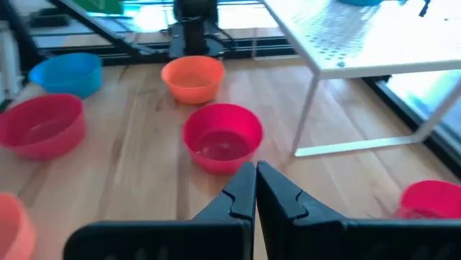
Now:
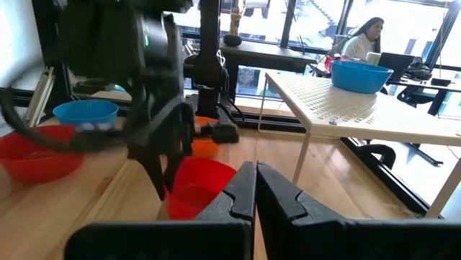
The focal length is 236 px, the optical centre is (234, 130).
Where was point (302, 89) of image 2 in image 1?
[302, 13]
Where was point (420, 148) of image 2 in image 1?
hidden
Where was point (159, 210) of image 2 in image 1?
[178, 165]
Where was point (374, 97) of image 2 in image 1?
[379, 10]
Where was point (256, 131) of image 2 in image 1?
[251, 61]
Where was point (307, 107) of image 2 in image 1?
[311, 43]
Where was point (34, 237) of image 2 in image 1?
[77, 211]
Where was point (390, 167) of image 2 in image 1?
[386, 81]
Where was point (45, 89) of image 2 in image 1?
[8, 49]
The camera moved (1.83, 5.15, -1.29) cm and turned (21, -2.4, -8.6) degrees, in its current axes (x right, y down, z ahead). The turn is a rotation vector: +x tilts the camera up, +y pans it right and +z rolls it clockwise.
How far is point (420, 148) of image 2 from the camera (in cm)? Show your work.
In image 1: hidden, so can't triangulate
Depth by eye ~ 262.8 cm
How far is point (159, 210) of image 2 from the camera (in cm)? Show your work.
In image 1: (178, 165)
Lens distortion: small
Corrected for the turn = (178, 165) rotated by (-21, 2.4, 8.6) degrees = (170, 252)
Shift in y = 252 - 210 = 42 px
Pixels from centre = 252 - 130 = 122 px
Depth = (focal length * move down - pixels from centre * move ahead) / shift = (236 * 5.15 - 122 * (-1.29)) / 42 = (1215.4 - (-157.38)) / 42 = 1372.78 / 42 = 32.7 cm
